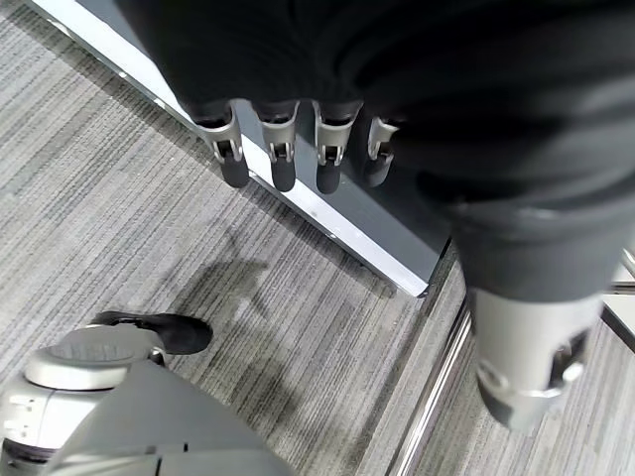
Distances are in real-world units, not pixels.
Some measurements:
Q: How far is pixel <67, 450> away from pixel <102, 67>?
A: I get 65.1 cm.
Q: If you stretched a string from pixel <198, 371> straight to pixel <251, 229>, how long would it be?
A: Estimated: 28.2 cm.
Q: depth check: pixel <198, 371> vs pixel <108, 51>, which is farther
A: Pixel <198, 371> is more distant.
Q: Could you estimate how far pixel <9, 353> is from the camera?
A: 47.5 cm.
